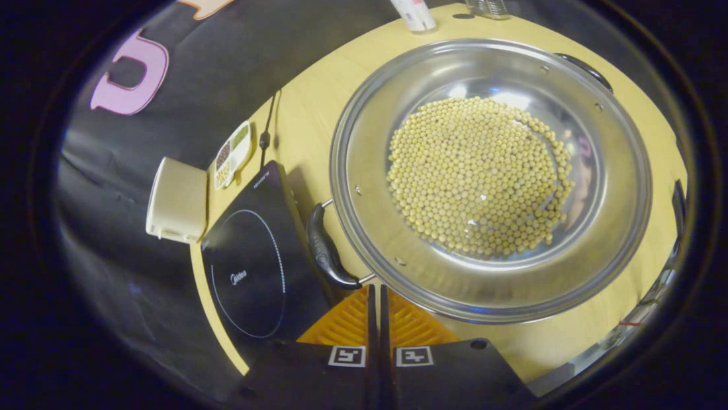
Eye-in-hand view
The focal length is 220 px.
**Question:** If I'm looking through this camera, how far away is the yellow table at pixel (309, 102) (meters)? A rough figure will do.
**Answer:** Maybe 0.36 m.

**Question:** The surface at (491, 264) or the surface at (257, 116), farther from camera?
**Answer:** Looks like the surface at (257, 116).

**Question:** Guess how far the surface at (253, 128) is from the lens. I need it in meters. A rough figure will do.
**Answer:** Roughly 0.43 m from the viewpoint.

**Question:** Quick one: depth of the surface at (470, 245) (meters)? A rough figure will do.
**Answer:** Around 0.17 m.

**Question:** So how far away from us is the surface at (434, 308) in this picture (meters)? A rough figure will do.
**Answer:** That's 0.12 m.

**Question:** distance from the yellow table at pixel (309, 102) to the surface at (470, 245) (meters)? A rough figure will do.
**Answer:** It comes to 0.38 m.

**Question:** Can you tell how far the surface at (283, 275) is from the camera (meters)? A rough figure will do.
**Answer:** It's 0.20 m away.

